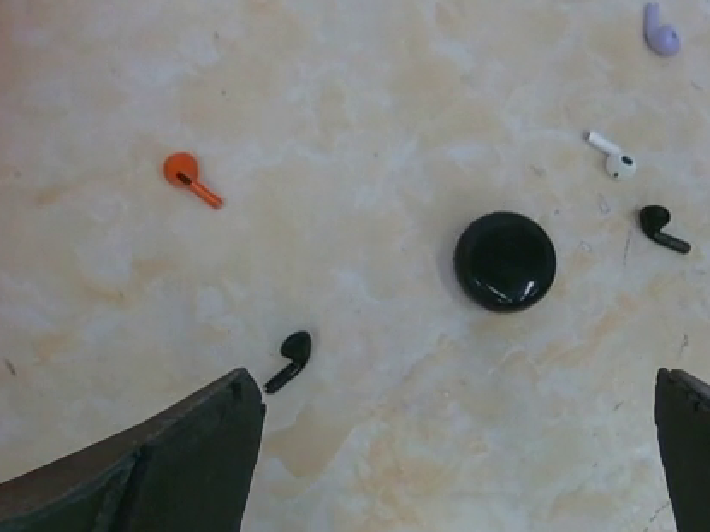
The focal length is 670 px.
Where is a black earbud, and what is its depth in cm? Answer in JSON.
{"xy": [296, 348], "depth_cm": 30.4}
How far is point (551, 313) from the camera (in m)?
0.33
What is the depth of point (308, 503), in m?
0.30
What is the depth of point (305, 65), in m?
0.34
